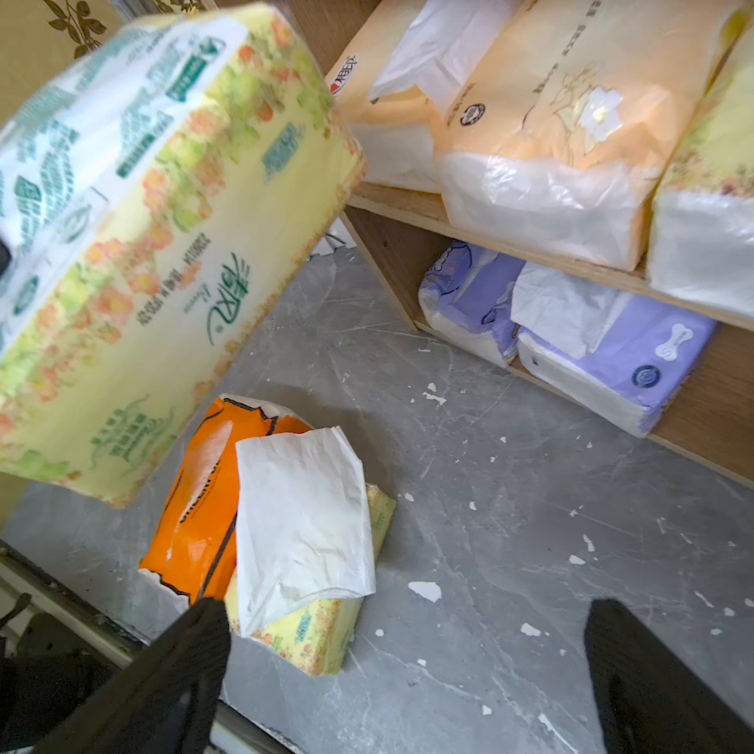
1. Which would a lidar pulse from the camera bounce back from later: the yellow tissue pack at <166, 179> or the orange pack at <191, 553>?
the orange pack
2. For a person standing where the camera is and facing the same way, which hand, left or right, is farther from the orange pack at <191, 553>?
right
